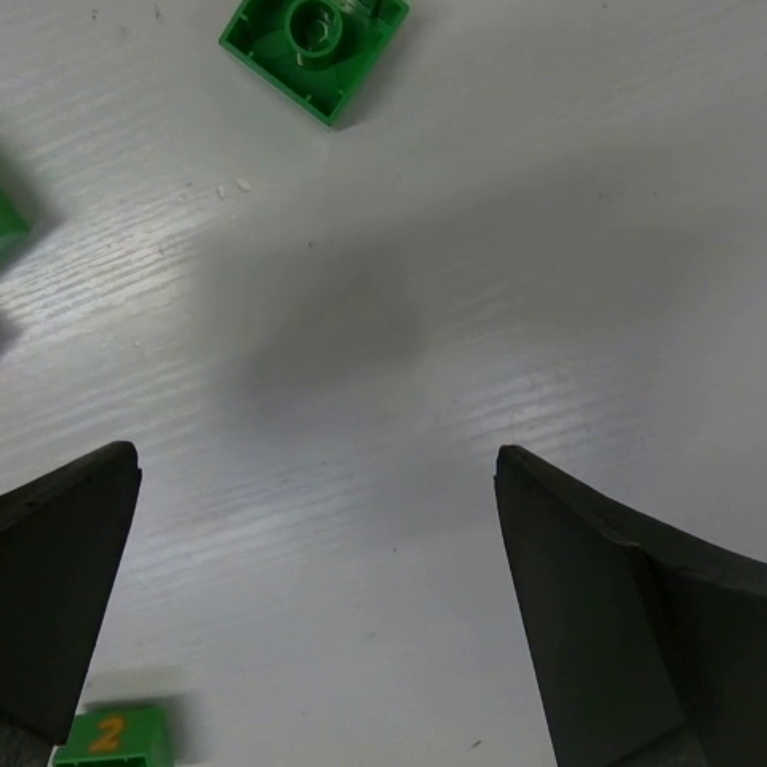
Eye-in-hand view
If the arm reached for the image centre instead of the dark green lego seen at (117, 735), which way would it need to shift to reach the dark green lego seen at (117, 735), left or right? Answer: Left
Which sideways error, right or left from the camera's view, does the gripper have when the dark green lego seen at (117, 735) is the reference? Answer: Right
